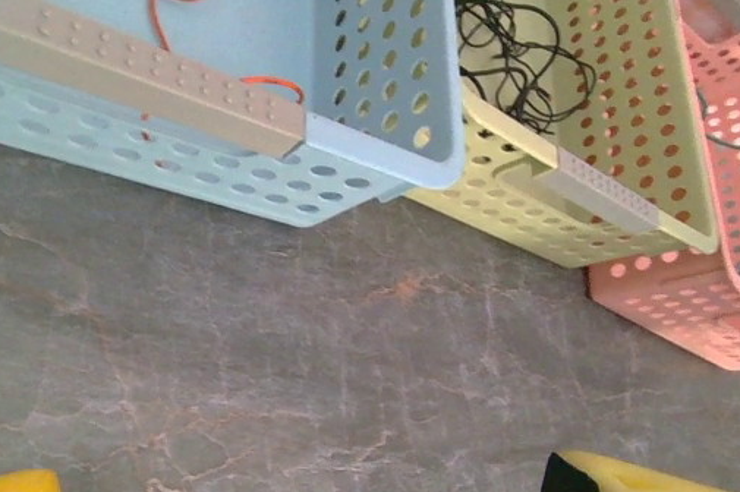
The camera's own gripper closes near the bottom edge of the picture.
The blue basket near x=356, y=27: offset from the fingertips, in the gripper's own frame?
Right by 2.4cm, up by 5.8cm and forward by 21.2cm.
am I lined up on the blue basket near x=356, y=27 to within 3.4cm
No.
